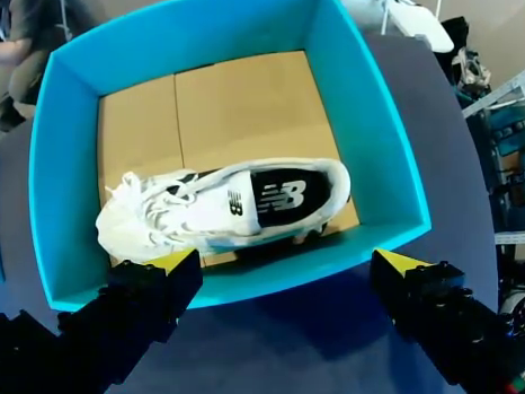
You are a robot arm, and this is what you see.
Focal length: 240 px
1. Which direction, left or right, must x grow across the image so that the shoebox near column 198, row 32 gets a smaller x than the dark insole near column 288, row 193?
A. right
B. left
A. right
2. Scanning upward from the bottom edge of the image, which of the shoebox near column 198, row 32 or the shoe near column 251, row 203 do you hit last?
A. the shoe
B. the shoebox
B. the shoebox
